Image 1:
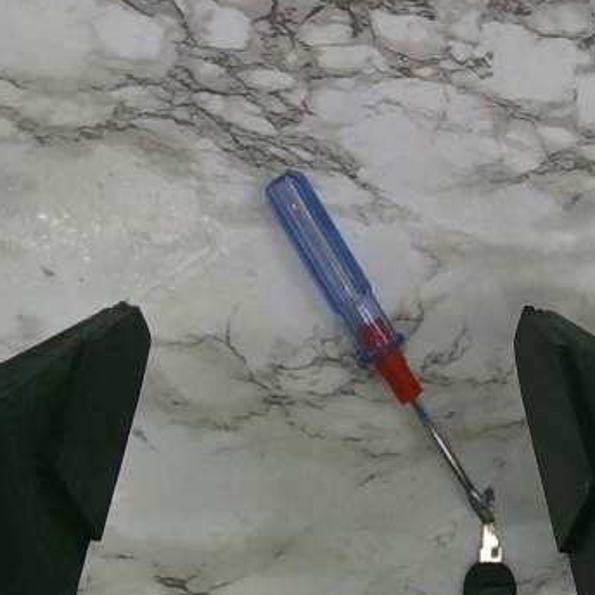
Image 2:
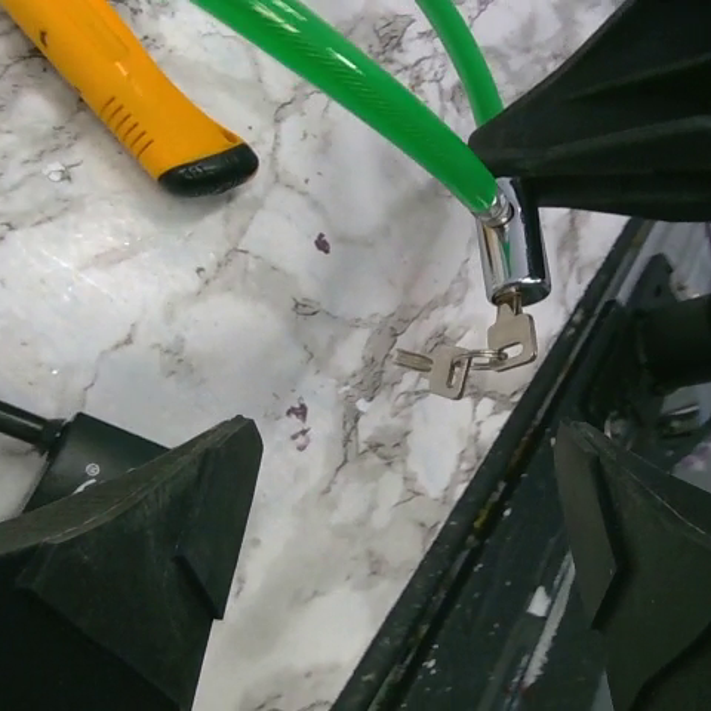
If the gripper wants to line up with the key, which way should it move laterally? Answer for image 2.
Right.
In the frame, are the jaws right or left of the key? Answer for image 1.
Left.
